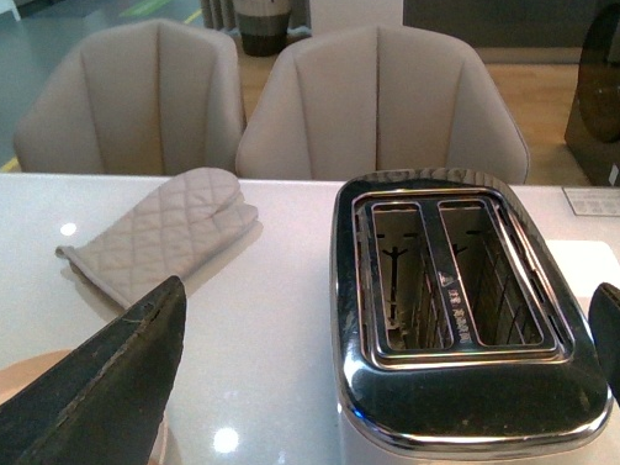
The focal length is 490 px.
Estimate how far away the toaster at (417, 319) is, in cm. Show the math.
True size ≈ 15.2 cm
Opposite edges: (331, 329), (577, 302)
Size in pixels = √((577 - 331)² + (329 - 302)²) = 247 px
Distance = focal length · true size / size in pixels = 490 · 15.2 / 247 = 30.2 cm
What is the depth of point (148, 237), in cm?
61.4
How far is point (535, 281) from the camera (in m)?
0.323
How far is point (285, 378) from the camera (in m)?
0.482
